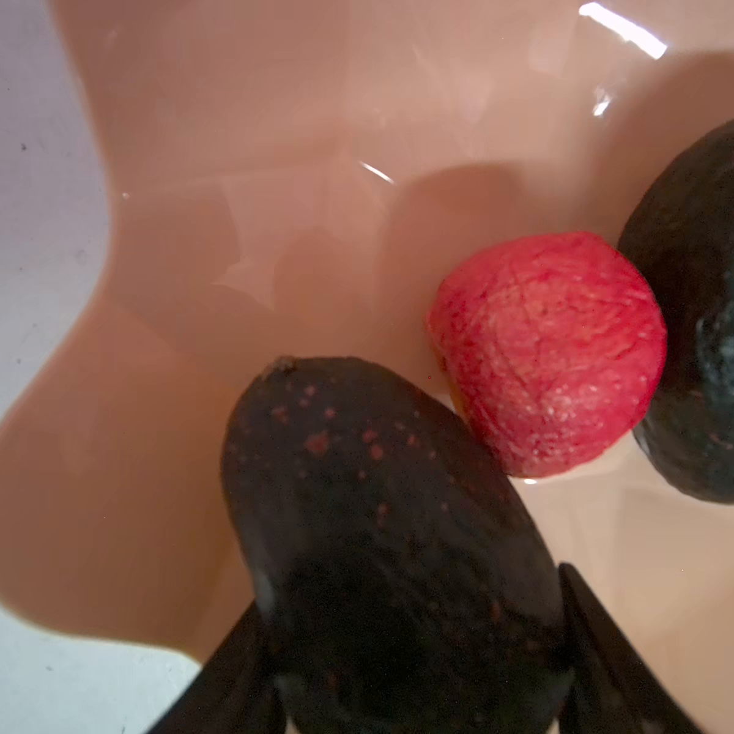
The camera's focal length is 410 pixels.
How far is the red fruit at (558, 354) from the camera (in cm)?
8.6
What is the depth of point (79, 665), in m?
0.136
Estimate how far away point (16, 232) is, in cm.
11.8
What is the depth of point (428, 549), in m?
0.062
